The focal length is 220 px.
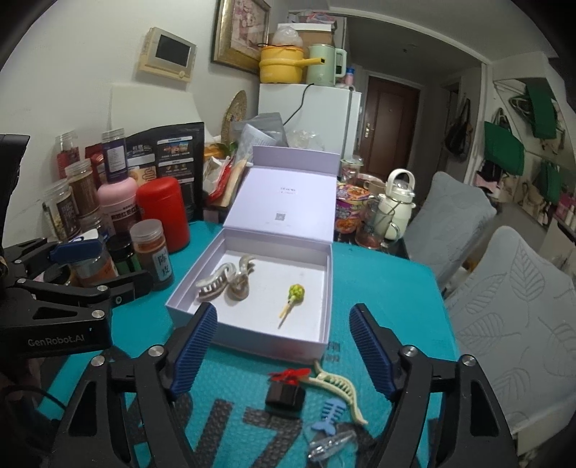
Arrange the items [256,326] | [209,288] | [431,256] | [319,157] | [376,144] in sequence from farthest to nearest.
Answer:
[376,144] → [431,256] → [319,157] → [209,288] → [256,326]

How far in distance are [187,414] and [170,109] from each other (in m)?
0.758

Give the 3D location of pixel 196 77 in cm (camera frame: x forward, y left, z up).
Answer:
(59.5, 31.5, 61.8)

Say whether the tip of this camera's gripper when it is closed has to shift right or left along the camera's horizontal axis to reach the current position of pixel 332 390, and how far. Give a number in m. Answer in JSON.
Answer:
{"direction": "right", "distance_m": 0.062}

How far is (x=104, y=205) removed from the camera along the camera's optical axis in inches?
13.70

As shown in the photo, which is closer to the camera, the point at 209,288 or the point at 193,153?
the point at 209,288

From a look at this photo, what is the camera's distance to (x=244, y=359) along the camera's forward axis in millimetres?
271

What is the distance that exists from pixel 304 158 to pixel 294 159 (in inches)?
1.00

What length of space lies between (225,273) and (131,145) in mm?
382

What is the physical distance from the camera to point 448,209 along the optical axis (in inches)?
26.20

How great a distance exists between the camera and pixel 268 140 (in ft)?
1.984

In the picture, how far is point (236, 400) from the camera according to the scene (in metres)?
0.220

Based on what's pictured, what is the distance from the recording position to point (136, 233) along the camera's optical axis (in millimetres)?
300

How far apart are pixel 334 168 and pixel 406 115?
359.4cm

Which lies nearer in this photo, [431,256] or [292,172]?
[292,172]

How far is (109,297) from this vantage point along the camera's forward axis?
96 mm

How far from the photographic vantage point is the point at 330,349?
294 mm

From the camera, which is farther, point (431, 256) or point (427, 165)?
point (427, 165)

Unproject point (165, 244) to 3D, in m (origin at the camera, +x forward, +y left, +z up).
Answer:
(0.339, 0.199, 0.001)

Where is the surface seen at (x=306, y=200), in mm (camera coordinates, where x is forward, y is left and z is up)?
(480, -53, 99)

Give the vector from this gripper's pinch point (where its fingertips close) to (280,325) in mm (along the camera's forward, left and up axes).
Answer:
(194, 5, -86)

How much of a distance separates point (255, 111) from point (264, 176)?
82.6 centimetres

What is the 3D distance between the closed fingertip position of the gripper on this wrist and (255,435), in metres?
0.190

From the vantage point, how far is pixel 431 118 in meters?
2.328

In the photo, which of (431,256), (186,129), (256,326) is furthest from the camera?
(431,256)

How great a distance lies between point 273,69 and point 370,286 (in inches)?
40.71

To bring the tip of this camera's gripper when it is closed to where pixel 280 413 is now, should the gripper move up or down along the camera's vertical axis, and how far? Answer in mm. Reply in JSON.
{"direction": "down", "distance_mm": 164}
